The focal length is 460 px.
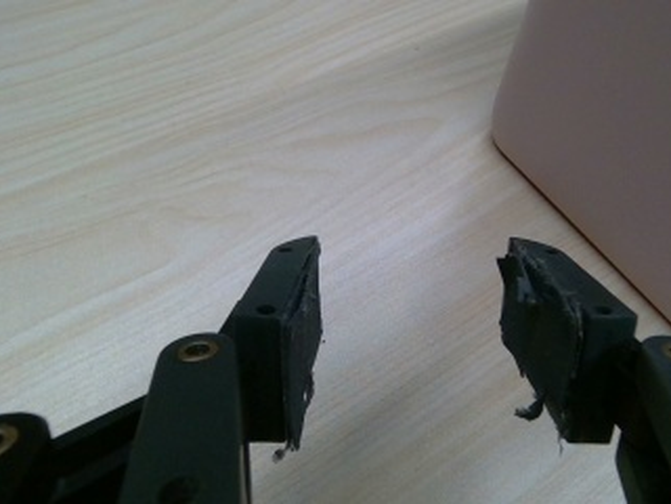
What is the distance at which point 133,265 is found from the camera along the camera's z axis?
165mm

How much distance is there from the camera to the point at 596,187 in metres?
0.148

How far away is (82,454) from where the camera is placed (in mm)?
66

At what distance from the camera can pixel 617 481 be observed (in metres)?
0.125

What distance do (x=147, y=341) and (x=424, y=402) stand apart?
9.0 cm

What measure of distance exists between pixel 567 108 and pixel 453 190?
0.052 m

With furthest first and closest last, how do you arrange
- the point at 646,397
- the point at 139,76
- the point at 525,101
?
the point at 139,76 > the point at 525,101 > the point at 646,397

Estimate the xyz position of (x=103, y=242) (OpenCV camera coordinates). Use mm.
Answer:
(-83, -3, 171)

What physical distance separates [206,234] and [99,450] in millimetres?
111

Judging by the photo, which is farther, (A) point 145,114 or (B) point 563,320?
(A) point 145,114

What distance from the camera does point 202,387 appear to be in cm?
6.5

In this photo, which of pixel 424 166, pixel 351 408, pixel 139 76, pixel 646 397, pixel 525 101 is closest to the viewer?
pixel 646 397

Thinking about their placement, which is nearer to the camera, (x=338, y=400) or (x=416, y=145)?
(x=338, y=400)

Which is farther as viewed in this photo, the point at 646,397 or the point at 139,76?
the point at 139,76

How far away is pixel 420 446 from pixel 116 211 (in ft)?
0.450

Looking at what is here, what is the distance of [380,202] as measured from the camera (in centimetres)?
17.9

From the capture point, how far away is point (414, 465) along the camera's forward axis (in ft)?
0.424

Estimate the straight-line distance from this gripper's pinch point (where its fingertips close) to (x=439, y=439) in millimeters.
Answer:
54

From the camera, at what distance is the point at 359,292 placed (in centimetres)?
15.8

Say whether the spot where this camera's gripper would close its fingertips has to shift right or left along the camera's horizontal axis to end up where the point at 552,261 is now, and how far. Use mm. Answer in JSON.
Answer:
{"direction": "right", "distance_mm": 25}

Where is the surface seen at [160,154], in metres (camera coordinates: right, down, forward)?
(-0.071, -0.040, 0.192)

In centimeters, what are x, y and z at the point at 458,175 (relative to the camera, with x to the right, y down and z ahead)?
(5.1, -3.2, 18.6)

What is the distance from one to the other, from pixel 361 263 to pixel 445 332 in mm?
38

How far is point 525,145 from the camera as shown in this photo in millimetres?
170

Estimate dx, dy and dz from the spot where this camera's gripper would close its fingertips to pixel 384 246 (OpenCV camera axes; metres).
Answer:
(-0.001, -0.009, 0.056)

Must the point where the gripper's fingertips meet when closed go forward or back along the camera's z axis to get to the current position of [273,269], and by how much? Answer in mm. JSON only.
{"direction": "back", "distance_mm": 21}

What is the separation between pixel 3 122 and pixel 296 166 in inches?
4.94
